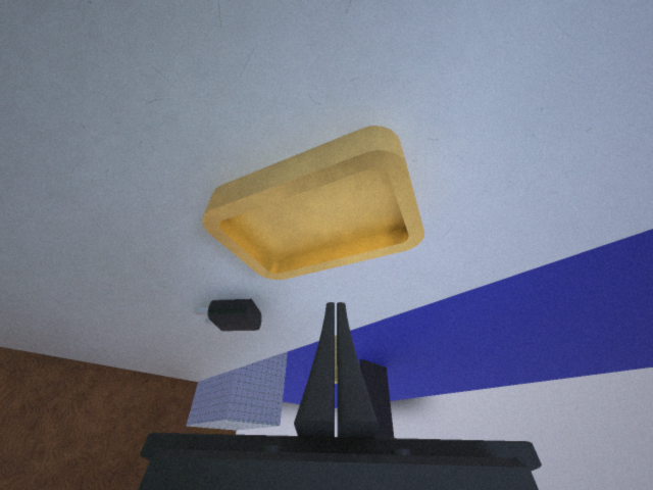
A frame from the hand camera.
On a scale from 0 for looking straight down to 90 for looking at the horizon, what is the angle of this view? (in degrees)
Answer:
52
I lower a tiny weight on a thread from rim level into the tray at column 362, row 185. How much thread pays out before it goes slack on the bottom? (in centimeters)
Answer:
1
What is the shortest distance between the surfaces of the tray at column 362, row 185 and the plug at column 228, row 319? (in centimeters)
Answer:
7
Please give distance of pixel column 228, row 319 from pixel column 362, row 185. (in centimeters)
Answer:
17
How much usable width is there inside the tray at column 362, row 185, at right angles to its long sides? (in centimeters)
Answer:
5
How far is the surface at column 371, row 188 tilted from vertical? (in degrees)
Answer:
90
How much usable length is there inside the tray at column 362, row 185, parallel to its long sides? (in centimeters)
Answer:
9
